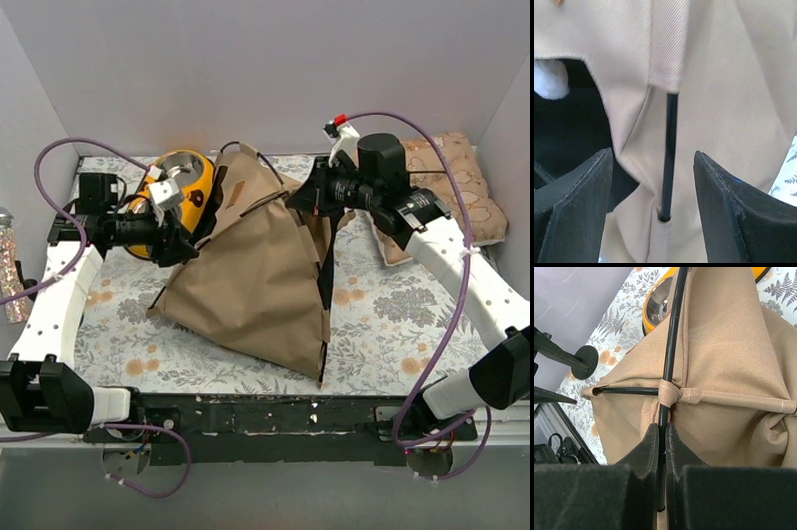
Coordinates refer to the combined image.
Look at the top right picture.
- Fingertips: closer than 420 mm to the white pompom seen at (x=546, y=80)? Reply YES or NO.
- YES
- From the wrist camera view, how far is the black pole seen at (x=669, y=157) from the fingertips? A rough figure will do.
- About 11 mm
